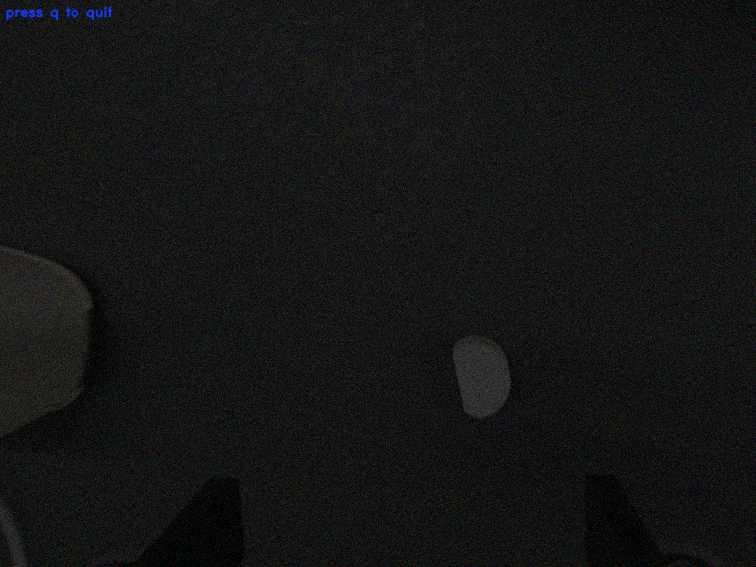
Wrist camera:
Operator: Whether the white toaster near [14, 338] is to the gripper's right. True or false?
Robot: false
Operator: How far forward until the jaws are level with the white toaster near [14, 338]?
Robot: ~9.7 inches
